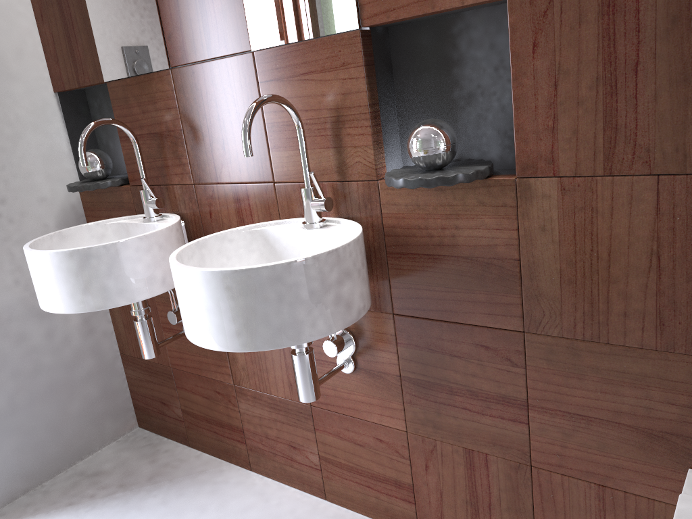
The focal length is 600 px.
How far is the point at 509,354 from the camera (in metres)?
1.26

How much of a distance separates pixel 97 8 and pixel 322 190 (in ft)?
2.99

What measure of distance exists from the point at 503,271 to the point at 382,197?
1.02 feet

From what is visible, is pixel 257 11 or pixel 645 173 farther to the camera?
pixel 257 11

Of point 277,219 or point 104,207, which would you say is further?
point 104,207

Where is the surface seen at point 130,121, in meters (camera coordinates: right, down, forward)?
(-0.65, -0.41, 1.80)

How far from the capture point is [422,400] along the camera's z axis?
144cm

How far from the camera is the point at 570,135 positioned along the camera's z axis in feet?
3.46

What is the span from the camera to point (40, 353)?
202cm

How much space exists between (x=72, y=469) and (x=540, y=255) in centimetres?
181

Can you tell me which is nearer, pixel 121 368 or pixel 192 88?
pixel 192 88

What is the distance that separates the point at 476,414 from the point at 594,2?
86 cm

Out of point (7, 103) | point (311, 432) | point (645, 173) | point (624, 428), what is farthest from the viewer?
point (7, 103)

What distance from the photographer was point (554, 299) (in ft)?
3.81

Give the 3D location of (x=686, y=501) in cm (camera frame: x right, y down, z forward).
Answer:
(56, 40, 99)

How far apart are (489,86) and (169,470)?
1609 millimetres

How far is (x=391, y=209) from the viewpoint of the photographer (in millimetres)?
1328

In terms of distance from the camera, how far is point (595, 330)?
113cm

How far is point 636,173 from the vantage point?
1009mm

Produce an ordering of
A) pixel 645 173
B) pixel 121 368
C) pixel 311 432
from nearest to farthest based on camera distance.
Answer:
pixel 645 173 < pixel 311 432 < pixel 121 368

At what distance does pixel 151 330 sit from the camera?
178 centimetres

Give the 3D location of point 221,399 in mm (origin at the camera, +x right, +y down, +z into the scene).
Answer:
(-405, 455, 1946)

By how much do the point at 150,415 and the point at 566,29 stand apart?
6.35ft
